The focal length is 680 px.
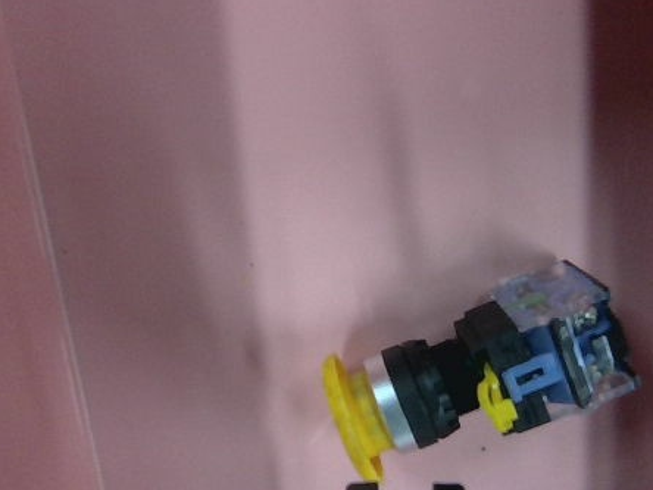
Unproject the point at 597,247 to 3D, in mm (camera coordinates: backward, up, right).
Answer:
(-199, -1, 80)

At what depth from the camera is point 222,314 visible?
20.5cm

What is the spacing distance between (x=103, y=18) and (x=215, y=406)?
4.57 inches

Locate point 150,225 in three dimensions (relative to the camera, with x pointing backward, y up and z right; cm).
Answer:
(-20.0, 0.5, -5.1)

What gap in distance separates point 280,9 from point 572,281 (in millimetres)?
107

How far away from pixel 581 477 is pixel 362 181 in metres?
0.121

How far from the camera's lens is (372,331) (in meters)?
0.206

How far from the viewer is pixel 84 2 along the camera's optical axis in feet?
0.614

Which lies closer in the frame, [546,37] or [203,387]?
[546,37]

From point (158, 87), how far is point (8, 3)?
4.4 cm

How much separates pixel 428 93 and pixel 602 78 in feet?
0.158

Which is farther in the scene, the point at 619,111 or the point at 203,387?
the point at 203,387

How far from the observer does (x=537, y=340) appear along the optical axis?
16.8cm

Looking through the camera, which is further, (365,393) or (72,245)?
(72,245)

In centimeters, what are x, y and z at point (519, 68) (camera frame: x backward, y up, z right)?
(-18.8, 4.8, 5.3)

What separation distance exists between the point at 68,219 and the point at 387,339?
0.327 feet

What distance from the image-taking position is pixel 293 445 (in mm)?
215

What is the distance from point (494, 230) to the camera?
198 mm

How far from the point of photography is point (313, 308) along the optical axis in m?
0.205

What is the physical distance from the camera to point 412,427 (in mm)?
176

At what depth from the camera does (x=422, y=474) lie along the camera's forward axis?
217 millimetres
